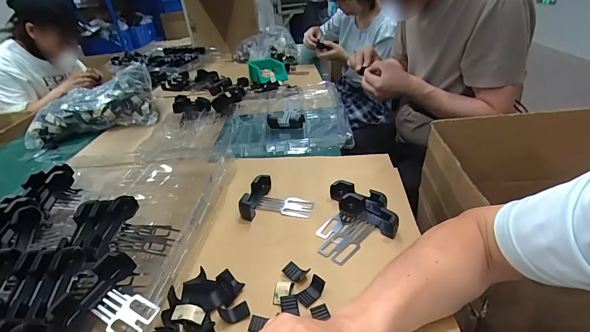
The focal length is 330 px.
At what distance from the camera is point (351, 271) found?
1.450 ft

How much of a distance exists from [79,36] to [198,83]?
1.755 ft

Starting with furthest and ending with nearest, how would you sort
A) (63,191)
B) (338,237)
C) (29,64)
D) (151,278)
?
(29,64) > (63,191) > (338,237) > (151,278)

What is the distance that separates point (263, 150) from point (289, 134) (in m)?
0.12

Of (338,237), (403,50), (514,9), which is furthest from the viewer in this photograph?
(403,50)

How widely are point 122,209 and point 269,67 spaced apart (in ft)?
2.85

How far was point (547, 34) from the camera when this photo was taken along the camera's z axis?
0.72 meters

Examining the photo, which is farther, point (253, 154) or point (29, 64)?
point (29, 64)

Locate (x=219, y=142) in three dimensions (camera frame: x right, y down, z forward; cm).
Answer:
(-18.5, -5.7, 81.1)

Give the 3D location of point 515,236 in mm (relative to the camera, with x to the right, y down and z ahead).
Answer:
(218, 69, 326)

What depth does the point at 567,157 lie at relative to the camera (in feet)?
2.67

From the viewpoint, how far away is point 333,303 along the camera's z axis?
39.7 centimetres

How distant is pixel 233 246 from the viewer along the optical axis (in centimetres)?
49.2

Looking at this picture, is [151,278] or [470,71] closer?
[151,278]

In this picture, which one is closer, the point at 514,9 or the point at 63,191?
the point at 63,191

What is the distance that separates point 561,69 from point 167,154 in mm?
898

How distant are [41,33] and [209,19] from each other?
696mm

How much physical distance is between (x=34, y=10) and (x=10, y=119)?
393mm

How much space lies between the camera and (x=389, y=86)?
83.2 centimetres

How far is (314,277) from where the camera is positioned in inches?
16.53

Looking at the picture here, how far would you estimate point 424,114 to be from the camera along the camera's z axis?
38.25 inches

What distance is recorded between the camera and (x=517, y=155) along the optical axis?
2.718ft

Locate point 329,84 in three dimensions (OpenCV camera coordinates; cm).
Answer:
(10.8, -25.4, 102.4)
